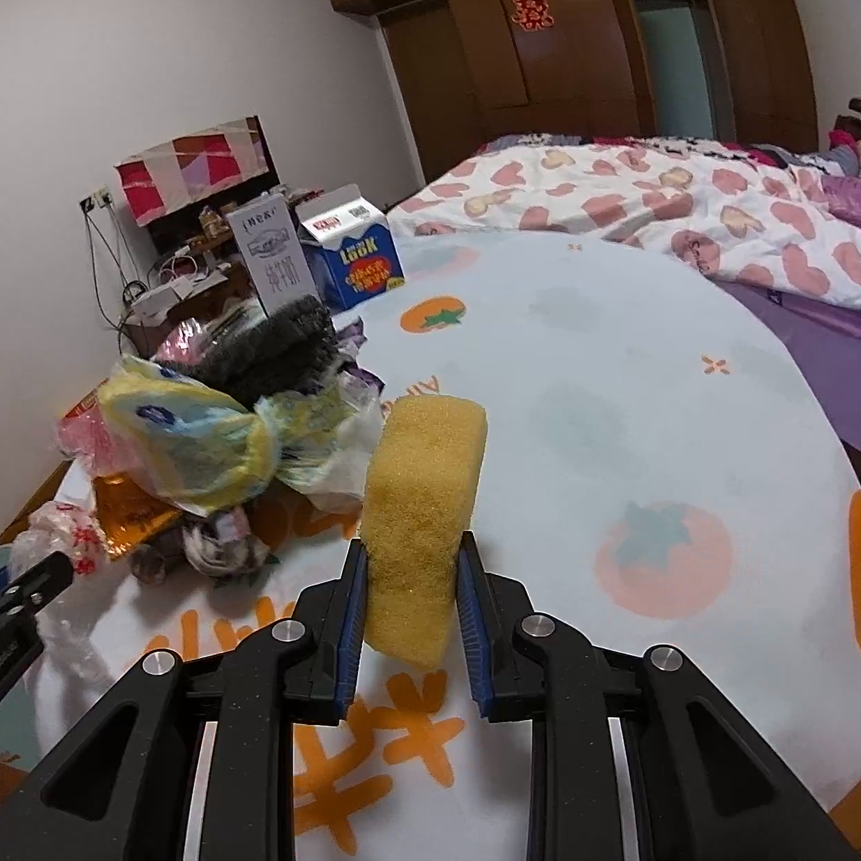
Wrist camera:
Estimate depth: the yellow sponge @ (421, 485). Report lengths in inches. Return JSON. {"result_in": 4.4}
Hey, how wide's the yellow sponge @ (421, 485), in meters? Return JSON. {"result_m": 0.027}
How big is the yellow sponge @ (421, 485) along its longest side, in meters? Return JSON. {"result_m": 0.077}
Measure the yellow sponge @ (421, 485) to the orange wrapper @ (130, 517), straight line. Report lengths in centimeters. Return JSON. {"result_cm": 15.0}
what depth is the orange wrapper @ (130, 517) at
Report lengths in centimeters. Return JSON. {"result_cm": 17.3}
